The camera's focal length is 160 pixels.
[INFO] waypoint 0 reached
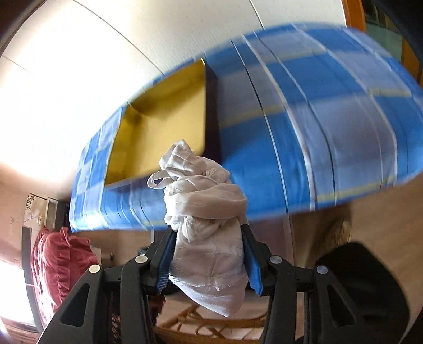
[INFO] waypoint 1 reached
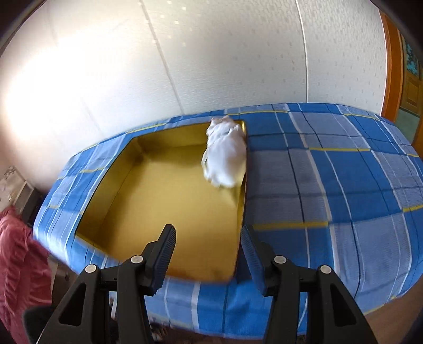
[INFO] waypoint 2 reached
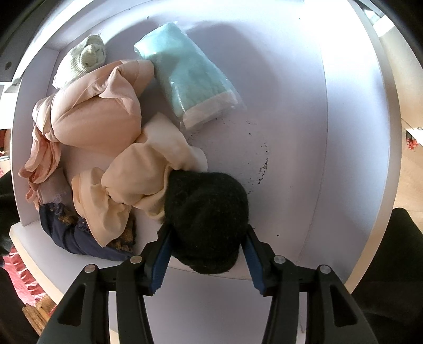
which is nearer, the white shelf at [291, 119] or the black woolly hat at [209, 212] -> black woolly hat
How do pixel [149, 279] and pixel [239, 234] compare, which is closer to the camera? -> pixel [149, 279]
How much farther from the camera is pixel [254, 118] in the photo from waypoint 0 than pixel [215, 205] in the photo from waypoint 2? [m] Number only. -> 0.166
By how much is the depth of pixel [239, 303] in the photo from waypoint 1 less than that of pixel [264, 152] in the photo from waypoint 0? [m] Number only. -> 0.083
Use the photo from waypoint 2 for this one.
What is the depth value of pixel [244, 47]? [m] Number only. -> 0.139
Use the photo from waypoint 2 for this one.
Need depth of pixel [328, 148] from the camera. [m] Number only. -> 0.148
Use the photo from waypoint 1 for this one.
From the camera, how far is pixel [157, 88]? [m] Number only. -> 0.422
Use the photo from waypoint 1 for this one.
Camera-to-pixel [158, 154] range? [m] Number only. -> 0.381
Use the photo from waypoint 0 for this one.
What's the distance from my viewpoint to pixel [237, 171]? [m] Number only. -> 0.260
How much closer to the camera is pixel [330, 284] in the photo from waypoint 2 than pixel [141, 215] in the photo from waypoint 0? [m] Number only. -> 0.308
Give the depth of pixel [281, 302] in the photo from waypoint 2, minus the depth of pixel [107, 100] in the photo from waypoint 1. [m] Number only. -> -0.408
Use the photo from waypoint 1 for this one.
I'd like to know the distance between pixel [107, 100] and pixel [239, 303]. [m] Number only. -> 0.678
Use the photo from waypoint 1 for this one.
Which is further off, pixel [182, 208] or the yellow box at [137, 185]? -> yellow box at [137, 185]
